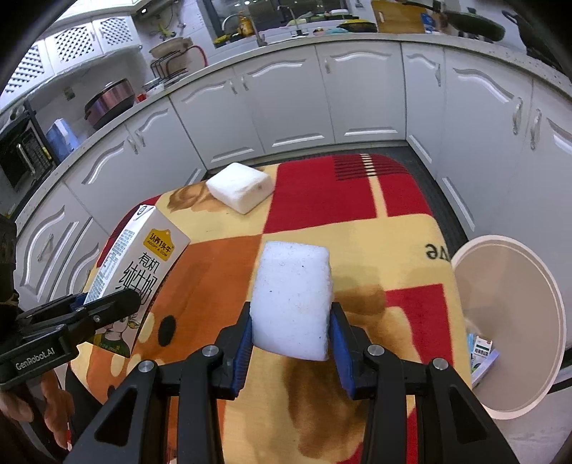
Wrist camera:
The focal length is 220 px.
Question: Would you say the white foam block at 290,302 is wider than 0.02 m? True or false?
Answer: True

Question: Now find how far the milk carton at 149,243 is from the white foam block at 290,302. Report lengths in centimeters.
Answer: Somewhere around 12 cm.

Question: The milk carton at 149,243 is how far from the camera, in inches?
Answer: About 6 in from the camera.

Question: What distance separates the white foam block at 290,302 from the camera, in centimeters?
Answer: The camera is 10 cm from the white foam block at 290,302.

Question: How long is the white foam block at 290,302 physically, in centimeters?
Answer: Somewhere around 5 cm.

